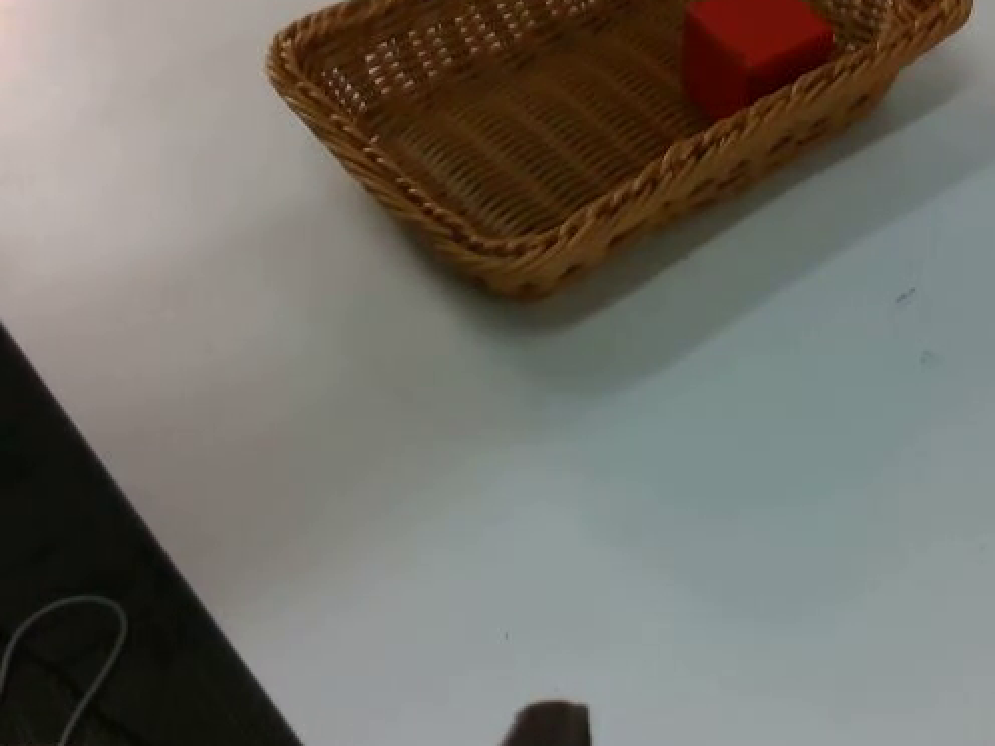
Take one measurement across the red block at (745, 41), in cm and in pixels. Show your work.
Actual size ≈ 6.4 cm
Opposite edges: (684, 73), (808, 8)
Size in the image = √((808 - 684)² + (73 - 8)²) = 140 px
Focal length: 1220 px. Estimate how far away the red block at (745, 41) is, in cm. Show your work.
Distance from the camera = focal length · actual size / size in the image = 1220 · 6.4 / 140 = 55.8 cm
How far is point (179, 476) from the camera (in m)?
0.485
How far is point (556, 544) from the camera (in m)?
0.460
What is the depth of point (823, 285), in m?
0.541
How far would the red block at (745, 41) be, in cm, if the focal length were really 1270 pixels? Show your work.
Distance from the camera = focal length · actual size / size in the image = 1270 · 6.4 / 140 = 58.1 cm
